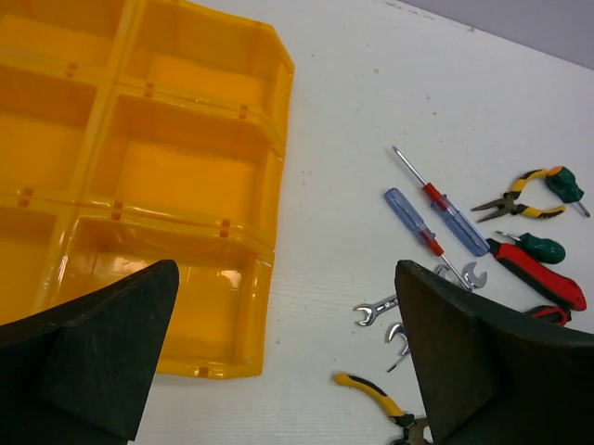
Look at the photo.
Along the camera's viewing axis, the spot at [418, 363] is 4.9 inches out.
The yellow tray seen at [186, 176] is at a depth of 15.5 inches.
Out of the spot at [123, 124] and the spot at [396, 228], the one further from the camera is the spot at [396, 228].
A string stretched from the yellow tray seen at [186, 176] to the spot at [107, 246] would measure 4.2 inches.
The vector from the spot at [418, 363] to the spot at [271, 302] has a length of 10.6 inches.
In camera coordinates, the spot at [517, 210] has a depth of 20.1 inches.
